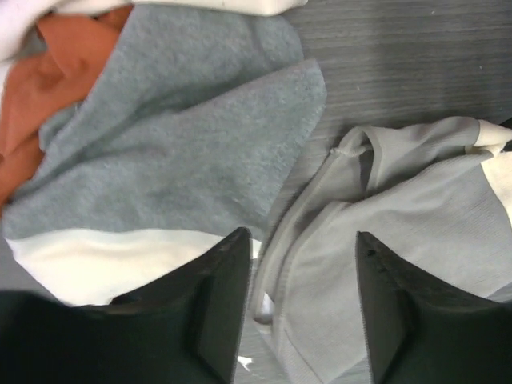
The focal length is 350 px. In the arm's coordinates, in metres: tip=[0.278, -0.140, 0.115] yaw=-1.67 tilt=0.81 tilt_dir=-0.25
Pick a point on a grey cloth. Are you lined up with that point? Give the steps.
Grey cloth: pixel (172, 151)
Where the gripper would land if lowered straight down: (282, 209)
Gap right in the picture: about -0.066 m
Gap up in the picture: about 0.039 m
Picture right, in the arm's axes = (cos(yaw), sin(yaw)) = (cos(-1.67), sin(-1.67)) = (-0.099, -0.995)
Picture up, in the arm's axes = (-sin(yaw), cos(yaw)) = (0.995, -0.099)
Move = gap right * picture right + gap up * picture up = -0.066 * (-0.099, -0.995) + 0.039 * (0.995, -0.099) = (0.045, 0.062) m
Target = tip + move = (0.278, -0.140) + (0.045, 0.062) = (0.323, -0.078) m
Length of the move = sqrt(0.045^2 + 0.062^2) = 0.077 m
Lined up (within 0.02 m)? 0.077 >= 0.02, so no
